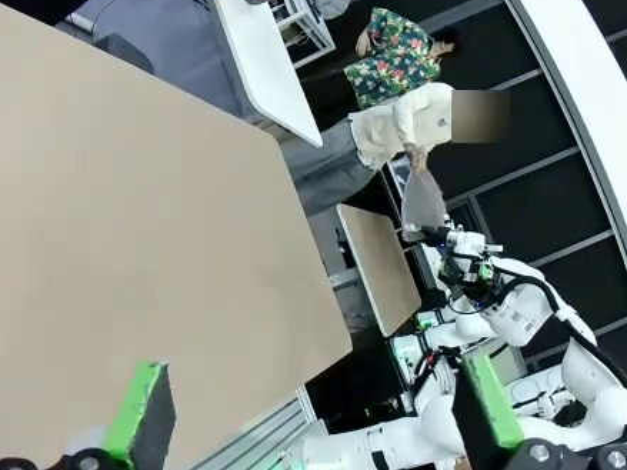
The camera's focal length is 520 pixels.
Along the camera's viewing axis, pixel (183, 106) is 91 centimetres out.
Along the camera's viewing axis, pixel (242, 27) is 147 centimetres out.
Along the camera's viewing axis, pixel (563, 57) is 431 centimetres out.
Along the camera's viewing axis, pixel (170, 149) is 82 centimetres out.
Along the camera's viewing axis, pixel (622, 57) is 408 centimetres out.
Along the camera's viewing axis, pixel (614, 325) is 438 centimetres out.
